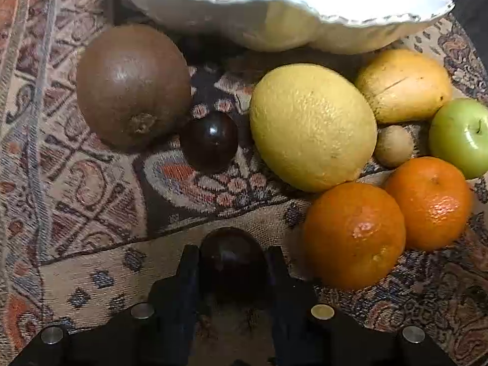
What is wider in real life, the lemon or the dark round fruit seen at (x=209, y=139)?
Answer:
lemon
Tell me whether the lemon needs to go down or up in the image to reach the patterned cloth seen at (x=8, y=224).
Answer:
down
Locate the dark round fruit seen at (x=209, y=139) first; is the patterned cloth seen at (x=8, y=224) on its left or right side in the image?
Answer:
left
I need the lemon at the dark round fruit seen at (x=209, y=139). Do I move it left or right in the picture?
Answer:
left
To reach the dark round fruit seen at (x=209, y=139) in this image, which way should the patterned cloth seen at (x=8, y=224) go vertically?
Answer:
up
